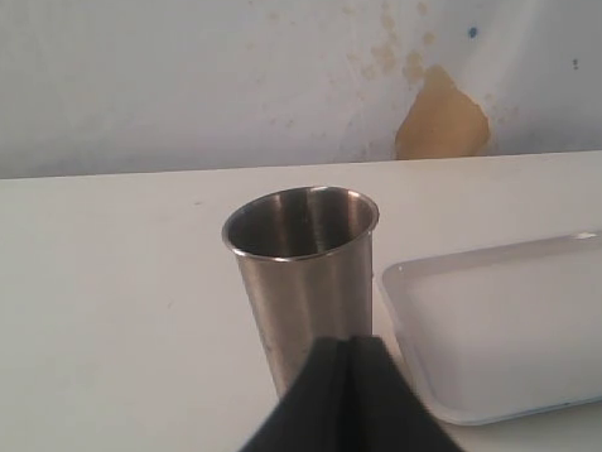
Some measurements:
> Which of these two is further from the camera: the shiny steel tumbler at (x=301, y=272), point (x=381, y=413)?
The shiny steel tumbler at (x=301, y=272).
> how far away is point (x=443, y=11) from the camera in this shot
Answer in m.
0.649 metres.
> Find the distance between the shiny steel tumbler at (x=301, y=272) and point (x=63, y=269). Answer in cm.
31.7 centimetres.
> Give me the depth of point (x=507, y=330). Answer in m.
0.417 metres.
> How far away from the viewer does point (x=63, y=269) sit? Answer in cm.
54.8 centimetres.
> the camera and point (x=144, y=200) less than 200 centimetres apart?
Yes.
